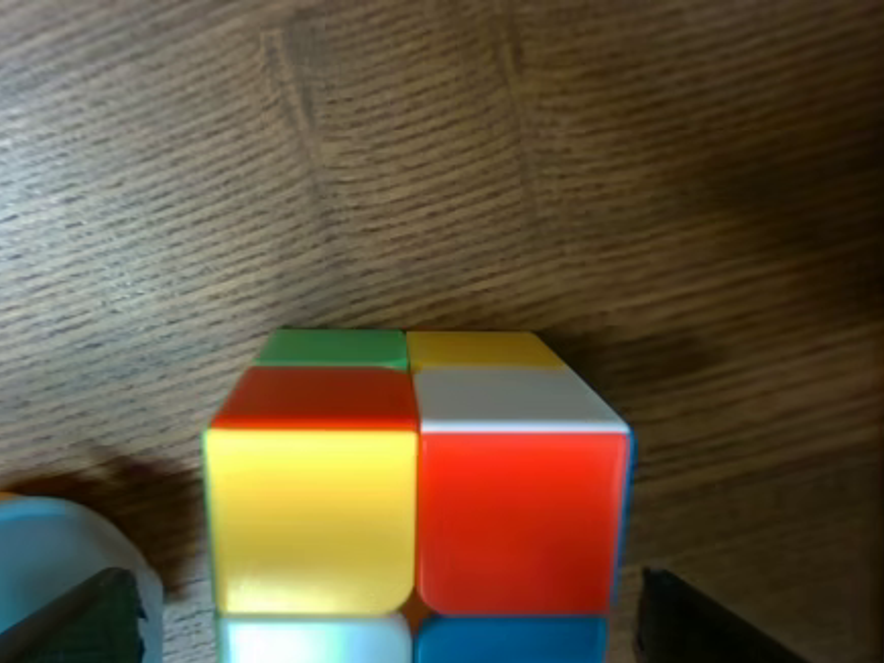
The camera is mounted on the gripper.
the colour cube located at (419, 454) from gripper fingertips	3.0 cm
